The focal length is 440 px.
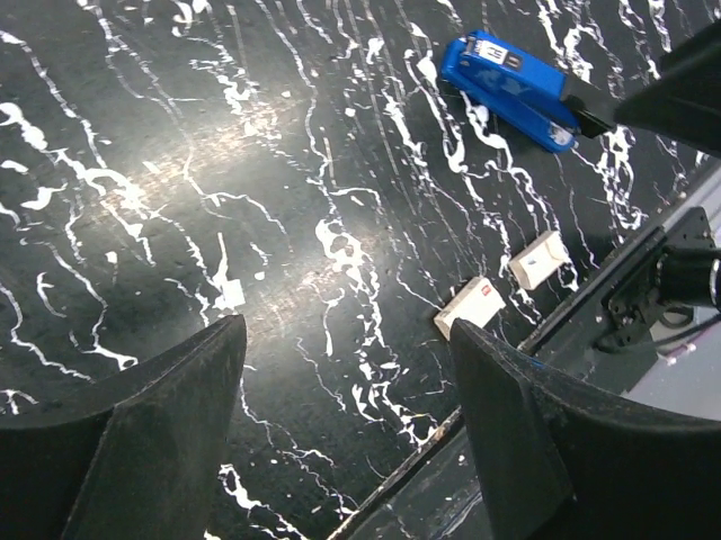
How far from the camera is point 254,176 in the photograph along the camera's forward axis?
0.297m

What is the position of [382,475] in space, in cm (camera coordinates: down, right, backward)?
(16.2, 2.4, -35.3)

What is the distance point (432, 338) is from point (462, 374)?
23.8 centimetres

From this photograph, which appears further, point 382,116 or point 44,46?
point 382,116

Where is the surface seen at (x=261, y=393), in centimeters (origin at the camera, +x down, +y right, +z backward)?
(8.3, -6.3, -30.7)

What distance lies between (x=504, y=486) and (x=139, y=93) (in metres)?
0.281

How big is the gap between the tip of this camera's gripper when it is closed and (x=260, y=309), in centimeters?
16.6

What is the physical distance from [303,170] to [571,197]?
27.4cm

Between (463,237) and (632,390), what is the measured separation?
29.6 cm

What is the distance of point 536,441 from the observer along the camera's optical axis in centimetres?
7.9

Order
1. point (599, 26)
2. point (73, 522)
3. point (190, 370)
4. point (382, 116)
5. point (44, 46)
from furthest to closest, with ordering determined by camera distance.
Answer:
1. point (599, 26)
2. point (382, 116)
3. point (44, 46)
4. point (190, 370)
5. point (73, 522)

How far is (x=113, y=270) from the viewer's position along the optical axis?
26.4 centimetres

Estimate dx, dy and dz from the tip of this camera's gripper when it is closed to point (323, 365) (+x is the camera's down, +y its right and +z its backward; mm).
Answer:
(49, -19, -176)

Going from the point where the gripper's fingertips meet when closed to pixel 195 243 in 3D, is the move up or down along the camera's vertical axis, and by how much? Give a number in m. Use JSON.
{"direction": "up", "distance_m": 0.037}

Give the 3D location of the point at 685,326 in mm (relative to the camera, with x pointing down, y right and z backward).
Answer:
(63, 396, -518)

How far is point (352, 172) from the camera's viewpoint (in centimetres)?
32.7

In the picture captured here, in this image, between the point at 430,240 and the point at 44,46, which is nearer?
the point at 44,46

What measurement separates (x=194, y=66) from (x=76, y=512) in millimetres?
277

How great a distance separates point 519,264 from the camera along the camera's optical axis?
1.274ft

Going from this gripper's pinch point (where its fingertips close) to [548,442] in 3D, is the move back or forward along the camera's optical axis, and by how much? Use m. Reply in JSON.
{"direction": "back", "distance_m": 0.075}

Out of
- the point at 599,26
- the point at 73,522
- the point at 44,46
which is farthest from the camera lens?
the point at 599,26

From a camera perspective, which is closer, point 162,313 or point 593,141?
point 162,313

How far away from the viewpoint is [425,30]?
34.7 cm

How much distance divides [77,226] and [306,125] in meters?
0.160

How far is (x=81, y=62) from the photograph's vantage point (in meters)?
0.251

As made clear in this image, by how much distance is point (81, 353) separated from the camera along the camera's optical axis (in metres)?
0.259

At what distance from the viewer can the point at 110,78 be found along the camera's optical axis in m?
0.257
